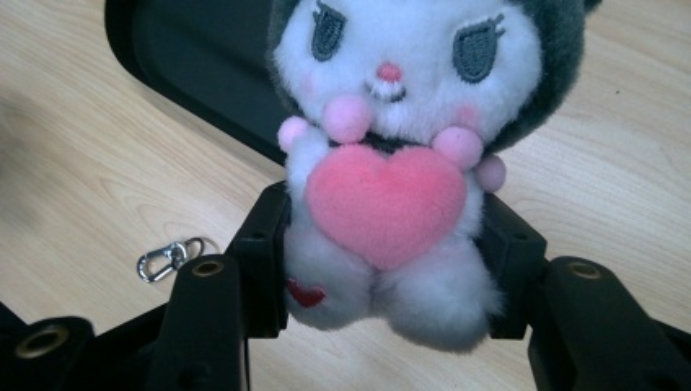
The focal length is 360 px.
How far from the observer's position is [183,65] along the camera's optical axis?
300 mm

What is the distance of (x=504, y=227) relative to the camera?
0.079 metres

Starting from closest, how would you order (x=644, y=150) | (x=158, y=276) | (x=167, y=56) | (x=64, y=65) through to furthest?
(x=644, y=150) < (x=158, y=276) < (x=167, y=56) < (x=64, y=65)

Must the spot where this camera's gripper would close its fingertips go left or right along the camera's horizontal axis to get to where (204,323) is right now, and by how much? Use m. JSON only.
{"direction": "left", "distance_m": 0.031}

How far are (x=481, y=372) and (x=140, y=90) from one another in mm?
349

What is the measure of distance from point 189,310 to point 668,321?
0.284 metres

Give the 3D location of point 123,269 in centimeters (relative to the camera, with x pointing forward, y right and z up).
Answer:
(29.1, -18.4, -6.2)

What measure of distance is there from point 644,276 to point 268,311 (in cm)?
25.4

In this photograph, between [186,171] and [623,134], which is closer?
[623,134]

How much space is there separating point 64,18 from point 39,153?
130 mm

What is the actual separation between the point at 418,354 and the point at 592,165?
173 millimetres

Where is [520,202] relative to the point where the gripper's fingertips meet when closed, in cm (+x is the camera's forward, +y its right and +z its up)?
(12.8, 11.1, 0.1)

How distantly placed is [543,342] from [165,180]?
29.7cm

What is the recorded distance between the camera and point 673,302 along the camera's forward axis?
21.9 centimetres

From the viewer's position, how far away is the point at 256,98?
0.284m

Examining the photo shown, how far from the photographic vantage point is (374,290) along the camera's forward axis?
0.079 metres

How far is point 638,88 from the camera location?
9.28 inches

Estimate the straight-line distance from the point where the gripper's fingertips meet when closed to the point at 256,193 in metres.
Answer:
0.182

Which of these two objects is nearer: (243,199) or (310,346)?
(310,346)

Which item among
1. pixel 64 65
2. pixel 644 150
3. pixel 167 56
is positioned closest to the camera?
pixel 644 150

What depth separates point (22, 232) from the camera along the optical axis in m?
0.315

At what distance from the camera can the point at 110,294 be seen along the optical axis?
11.45 inches

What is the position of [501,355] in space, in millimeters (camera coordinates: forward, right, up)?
(233, 103, -106)

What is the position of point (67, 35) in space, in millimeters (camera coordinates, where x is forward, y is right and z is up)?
(329, -260, 150)

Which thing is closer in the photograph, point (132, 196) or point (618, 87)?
point (618, 87)

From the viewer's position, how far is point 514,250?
0.073 metres

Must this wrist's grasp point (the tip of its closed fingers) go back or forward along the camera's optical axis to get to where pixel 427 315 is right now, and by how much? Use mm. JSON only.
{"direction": "back", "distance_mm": 40}
